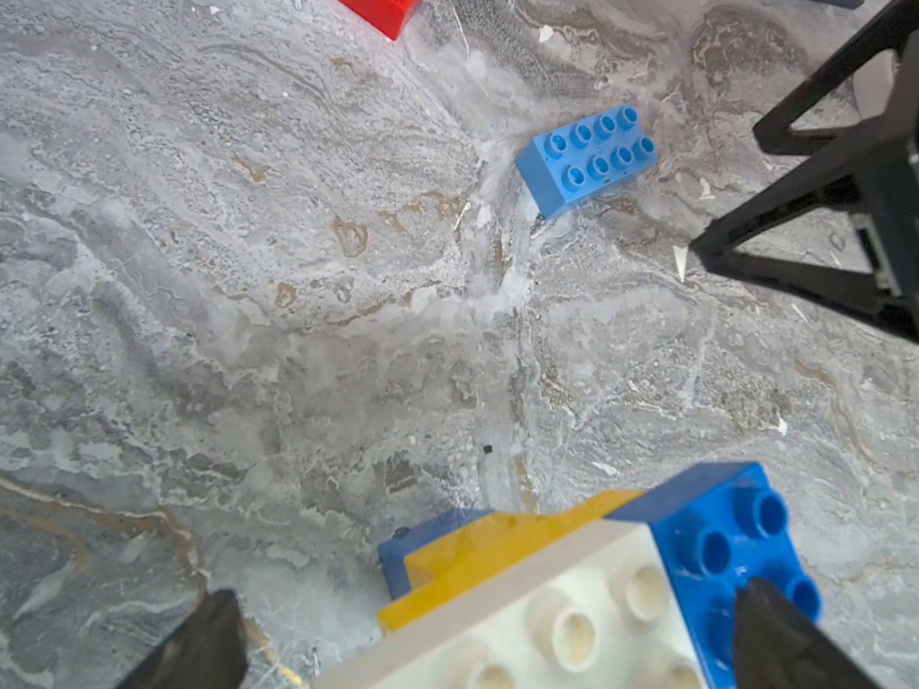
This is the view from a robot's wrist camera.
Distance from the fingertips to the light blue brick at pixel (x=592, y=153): 20.3 cm.
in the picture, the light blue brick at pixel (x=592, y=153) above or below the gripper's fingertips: Above.
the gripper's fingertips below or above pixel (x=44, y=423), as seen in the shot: Below.
